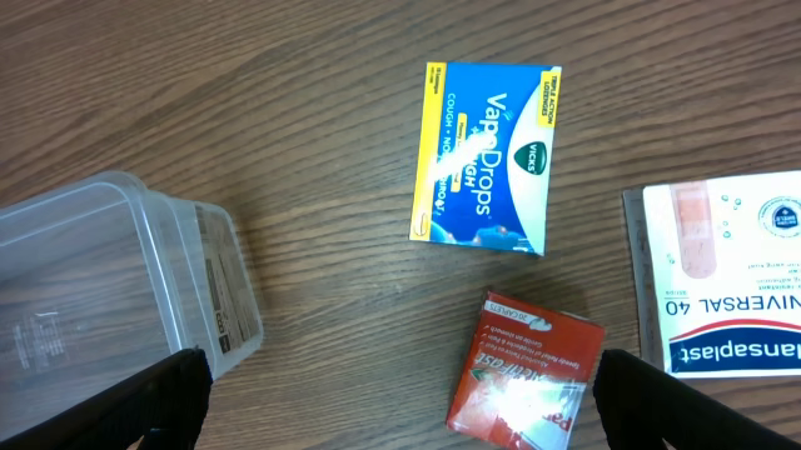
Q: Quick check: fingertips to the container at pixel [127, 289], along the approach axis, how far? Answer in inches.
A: 7.4 in
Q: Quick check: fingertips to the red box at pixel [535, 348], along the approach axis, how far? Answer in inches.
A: 4.4 in
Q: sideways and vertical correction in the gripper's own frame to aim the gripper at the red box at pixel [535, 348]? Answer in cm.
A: right 7.9 cm / down 9.2 cm
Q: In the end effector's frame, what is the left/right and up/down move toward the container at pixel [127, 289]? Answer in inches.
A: left 8.3 in / down 4.1 in
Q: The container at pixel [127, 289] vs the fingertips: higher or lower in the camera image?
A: higher
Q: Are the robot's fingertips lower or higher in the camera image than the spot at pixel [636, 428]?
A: higher
